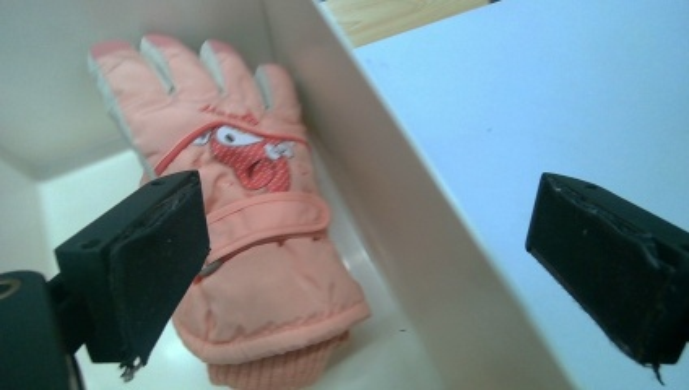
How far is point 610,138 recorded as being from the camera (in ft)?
0.98

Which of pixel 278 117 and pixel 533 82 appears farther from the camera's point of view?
pixel 533 82

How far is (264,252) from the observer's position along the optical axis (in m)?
0.16

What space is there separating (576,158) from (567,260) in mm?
254

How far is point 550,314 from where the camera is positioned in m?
0.24

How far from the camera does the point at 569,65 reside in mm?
333

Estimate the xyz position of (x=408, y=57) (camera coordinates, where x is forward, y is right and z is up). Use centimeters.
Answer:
(33.0, 6.0, 12.9)

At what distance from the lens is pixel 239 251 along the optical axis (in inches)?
6.29

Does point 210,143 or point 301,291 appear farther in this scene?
point 210,143

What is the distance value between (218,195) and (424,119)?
19.2cm

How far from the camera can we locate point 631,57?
34.5cm

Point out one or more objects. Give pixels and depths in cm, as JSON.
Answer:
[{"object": "pink glove", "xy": [251, 236], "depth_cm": 16.1}]

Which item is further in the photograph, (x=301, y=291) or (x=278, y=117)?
(x=278, y=117)

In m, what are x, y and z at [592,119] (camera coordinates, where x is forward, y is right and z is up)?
(0.307, 0.217, 0.067)

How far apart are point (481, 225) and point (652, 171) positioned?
159 millimetres

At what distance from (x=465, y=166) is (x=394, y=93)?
0.09 metres

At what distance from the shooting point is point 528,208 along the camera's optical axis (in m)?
0.27

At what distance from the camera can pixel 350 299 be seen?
0.555 feet
